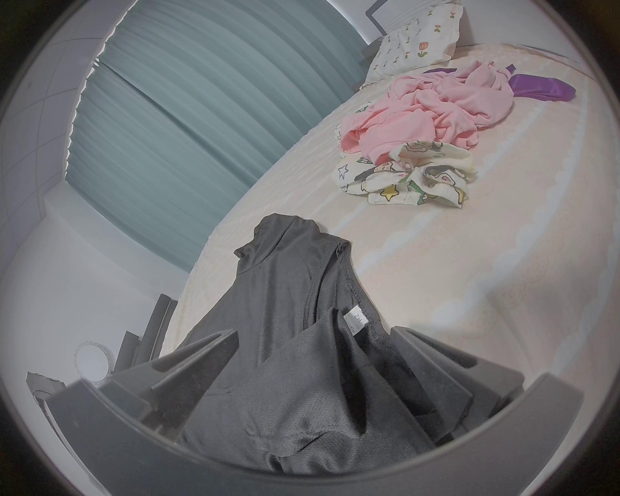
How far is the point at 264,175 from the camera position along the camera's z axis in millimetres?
1065

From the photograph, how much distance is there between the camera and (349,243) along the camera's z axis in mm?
184

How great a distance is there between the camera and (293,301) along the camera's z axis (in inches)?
7.62

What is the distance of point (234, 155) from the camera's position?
4.278 ft

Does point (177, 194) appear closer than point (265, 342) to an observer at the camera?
No

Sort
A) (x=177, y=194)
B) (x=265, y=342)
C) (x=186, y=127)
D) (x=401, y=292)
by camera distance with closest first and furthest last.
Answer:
(x=401, y=292)
(x=265, y=342)
(x=186, y=127)
(x=177, y=194)

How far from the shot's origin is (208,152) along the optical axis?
49.04 inches

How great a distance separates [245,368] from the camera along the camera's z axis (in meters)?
0.176

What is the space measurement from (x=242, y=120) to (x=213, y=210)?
0.958 metres

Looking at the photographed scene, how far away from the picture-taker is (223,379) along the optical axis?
190 mm

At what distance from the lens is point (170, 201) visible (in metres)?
1.486

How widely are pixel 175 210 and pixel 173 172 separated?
0.454 m

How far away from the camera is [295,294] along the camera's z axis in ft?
0.650

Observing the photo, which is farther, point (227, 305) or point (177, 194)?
point (177, 194)

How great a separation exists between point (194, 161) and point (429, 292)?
6.088ft

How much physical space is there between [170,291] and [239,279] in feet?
8.000

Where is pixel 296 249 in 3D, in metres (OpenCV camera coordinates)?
(-0.020, 0.001, 0.250)

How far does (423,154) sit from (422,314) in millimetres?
153

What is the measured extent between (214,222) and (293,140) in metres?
1.238

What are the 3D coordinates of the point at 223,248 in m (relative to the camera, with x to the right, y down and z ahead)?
(-0.345, 0.002, 0.623)

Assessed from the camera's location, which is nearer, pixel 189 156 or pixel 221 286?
pixel 221 286

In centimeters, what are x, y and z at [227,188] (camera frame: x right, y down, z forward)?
(-80.9, -59.0, 150.1)

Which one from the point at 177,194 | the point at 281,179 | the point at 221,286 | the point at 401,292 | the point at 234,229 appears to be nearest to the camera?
the point at 401,292
